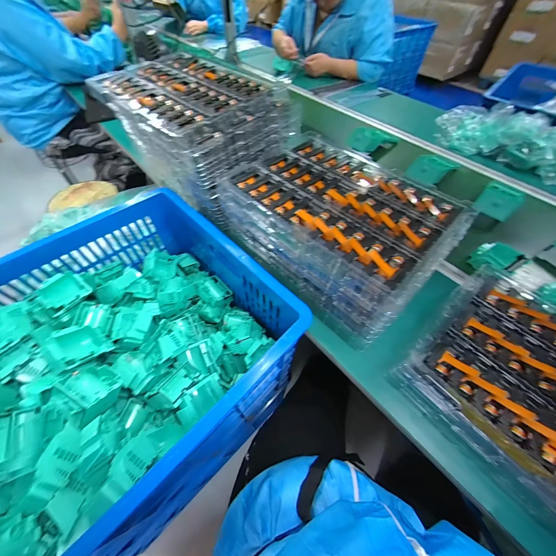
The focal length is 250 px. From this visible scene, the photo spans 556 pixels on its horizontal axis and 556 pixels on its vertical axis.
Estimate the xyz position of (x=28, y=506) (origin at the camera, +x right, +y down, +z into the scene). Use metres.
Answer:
(-0.293, 0.269, 0.290)

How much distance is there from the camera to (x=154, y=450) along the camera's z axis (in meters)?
0.343

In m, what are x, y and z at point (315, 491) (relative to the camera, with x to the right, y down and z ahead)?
(0.055, 0.314, 0.362)

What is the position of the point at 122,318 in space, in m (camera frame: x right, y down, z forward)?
(-0.314, 0.081, 0.498)

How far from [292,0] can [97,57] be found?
98.7 cm

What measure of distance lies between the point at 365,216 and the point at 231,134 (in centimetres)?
30.1

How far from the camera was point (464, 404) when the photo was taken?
0.323 meters

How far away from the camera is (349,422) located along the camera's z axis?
1.045m

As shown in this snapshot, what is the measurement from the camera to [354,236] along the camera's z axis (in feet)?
1.244

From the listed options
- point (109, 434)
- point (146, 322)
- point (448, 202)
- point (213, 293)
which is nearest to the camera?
point (109, 434)

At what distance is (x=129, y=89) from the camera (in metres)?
0.561

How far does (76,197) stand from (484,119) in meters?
1.714

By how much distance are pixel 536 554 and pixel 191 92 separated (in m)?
0.914

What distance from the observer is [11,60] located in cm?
101.3

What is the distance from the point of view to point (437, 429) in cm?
36.3

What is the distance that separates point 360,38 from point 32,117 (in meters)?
1.596

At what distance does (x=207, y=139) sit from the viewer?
46.6cm

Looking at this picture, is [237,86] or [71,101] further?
[71,101]

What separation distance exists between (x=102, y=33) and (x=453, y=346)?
70.18 inches

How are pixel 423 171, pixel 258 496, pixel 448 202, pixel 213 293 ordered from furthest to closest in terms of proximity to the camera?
pixel 423 171 → pixel 213 293 → pixel 448 202 → pixel 258 496

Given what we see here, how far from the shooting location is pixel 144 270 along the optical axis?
2.097 feet

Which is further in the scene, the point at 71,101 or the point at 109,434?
the point at 71,101

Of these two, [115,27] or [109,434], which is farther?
[115,27]
